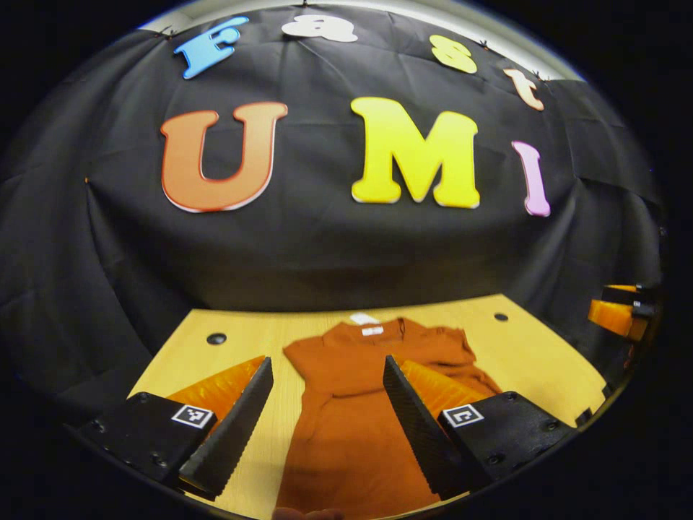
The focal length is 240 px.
In camera coordinates, the spot at (167, 322) has a depth of 572 mm.
The range from the camera to the spot at (413, 401) is 86 mm.
The distance between the lens and the spot at (509, 263) is 716 mm.
When the spot at (285, 388) and the spot at (280, 208) are compared by distance to the camera, the closer is the spot at (285, 388).
The picture puts the spot at (403, 349) at a depth of 485 mm.
Looking through the camera, the spot at (213, 160) is about 443 mm away.
